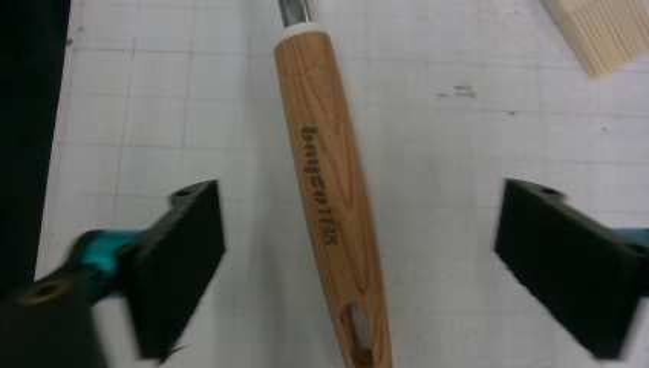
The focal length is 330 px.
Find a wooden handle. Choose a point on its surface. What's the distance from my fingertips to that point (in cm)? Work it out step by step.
Where the fingertips would meet: at (350, 202), depth ≈ 11.2 cm
Wooden handle: at (332, 190), depth ≈ 10.8 cm
Ahead = object depth - fingertip depth = 10.8 - 11.2 = -0.4 cm
Right of the fingertips ≈ -0.6 cm
Down from the fingertips ≈ -0.4 cm
Total distance = √(ahead² + right² + down²) = √((-0.4)² + (-0.6)² + (-0.4)²) = 0.8 cm
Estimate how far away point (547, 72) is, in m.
0.136
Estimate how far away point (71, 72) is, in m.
0.132
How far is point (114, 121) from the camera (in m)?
0.130
